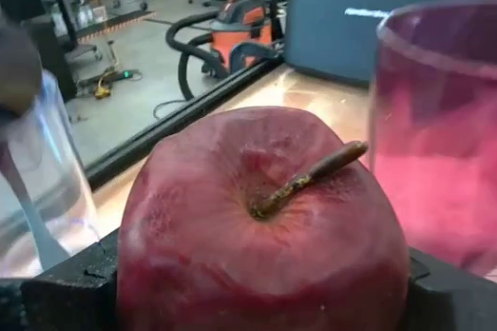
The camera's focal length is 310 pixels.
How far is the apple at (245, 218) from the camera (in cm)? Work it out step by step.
Real size ≈ 5.7 cm
Opposite edges: (123, 218), (396, 218)
Size in pixels = 396 − 123 = 273 px
Depth = focal length × real size / size in pixels = 310 × 5.7 / 273 = 6.5 cm
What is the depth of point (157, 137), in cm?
34.9
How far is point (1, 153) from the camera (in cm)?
11.3
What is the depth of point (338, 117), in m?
0.36
